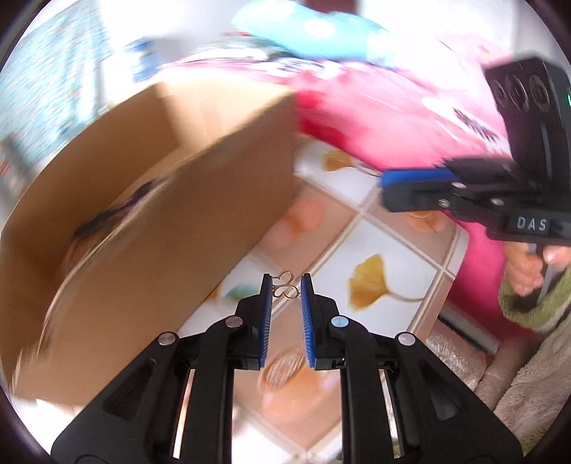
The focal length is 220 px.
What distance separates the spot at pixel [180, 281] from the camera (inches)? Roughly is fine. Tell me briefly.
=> The spot at pixel [180, 281] has a depth from the camera of 5 in.
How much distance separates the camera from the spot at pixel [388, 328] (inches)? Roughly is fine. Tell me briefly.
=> The z-distance from the camera to the spot at pixel [388, 328] is 5 in.
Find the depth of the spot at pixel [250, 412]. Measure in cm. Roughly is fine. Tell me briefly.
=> From the viewpoint of this photo, the spot at pixel [250, 412] is 11 cm away.
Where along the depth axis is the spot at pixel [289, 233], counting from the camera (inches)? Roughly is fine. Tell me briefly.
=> In this image, the depth of the spot at pixel [289, 233] is roughly 7 in.
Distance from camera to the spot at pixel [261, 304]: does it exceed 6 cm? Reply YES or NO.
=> YES
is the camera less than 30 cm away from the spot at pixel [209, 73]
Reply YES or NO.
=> YES
